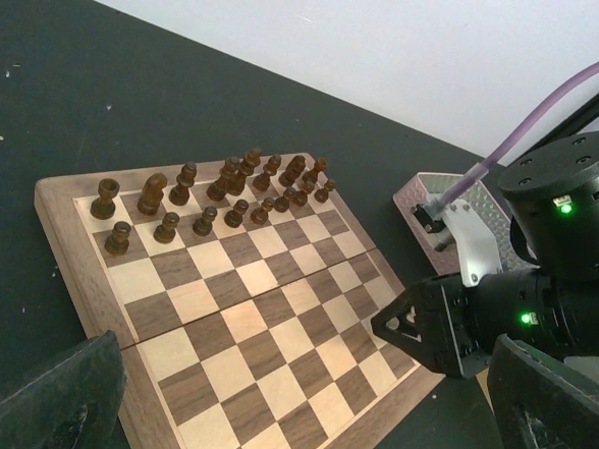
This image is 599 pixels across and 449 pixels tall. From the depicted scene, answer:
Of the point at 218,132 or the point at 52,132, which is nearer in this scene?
the point at 52,132

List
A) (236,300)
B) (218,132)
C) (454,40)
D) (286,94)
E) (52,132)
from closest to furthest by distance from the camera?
(236,300) < (52,132) < (218,132) < (286,94) < (454,40)

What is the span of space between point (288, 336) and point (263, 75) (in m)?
0.42

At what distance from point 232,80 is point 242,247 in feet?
0.97

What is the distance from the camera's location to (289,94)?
1.972 feet

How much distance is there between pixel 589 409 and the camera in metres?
0.06

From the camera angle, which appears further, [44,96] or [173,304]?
[44,96]

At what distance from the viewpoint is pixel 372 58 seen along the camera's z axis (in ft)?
2.16

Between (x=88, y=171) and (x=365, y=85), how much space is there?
0.50 meters

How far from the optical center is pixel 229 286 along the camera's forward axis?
1.046 feet

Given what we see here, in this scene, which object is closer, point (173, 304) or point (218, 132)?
point (173, 304)

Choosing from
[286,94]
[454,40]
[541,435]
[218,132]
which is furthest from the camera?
[454,40]

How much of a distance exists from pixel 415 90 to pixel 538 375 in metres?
0.72

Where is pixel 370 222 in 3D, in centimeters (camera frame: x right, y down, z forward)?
(9.0, -0.3, 50.8)

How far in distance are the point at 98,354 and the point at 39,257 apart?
0.801 ft

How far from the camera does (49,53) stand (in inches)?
15.92

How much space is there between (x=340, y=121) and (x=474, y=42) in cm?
27.5

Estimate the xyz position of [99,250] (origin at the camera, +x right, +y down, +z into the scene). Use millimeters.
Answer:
(-141, 19, 282)

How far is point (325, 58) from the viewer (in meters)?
0.65

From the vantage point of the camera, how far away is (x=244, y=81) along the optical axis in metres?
0.56

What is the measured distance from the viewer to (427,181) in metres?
0.57

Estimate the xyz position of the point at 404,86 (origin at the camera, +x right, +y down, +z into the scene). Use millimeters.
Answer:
(190, -250, 715)

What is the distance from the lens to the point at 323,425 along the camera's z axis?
0.29m
